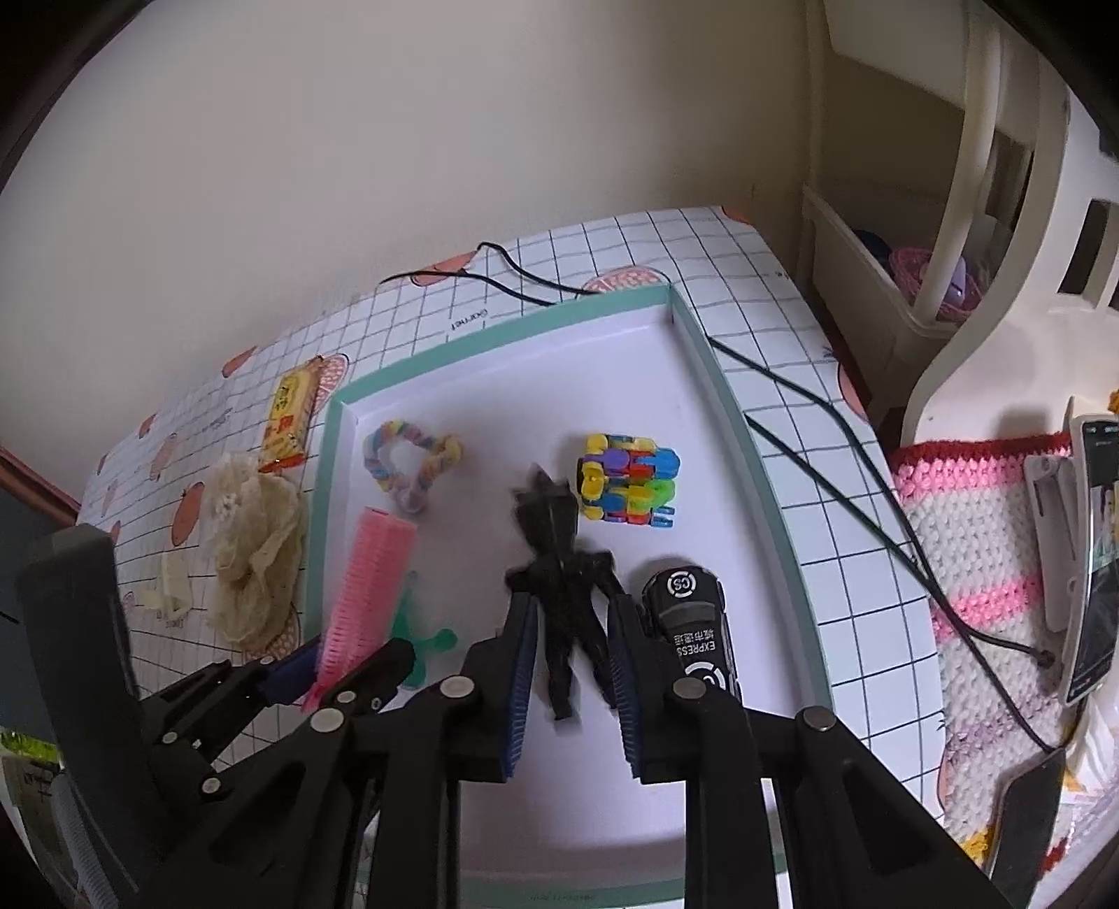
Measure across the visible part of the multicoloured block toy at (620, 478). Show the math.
True span ≈ 4.1 cm
Edges: (577, 474), (674, 484)
Span in the image = √((674 - 577)² + (484 - 474)²) = 98 px
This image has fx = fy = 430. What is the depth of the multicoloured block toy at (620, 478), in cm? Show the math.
Distance from the camera = focal length · true span / span in the image = 430 · 4.1 / 98 = 18.0 cm
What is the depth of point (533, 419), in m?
0.237
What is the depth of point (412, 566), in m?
0.216
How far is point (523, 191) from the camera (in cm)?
33.5
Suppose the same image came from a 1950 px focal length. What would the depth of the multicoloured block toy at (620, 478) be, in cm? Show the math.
Distance from the camera = focal length · true span / span in the image = 1950 · 4.1 / 98 = 81.6 cm
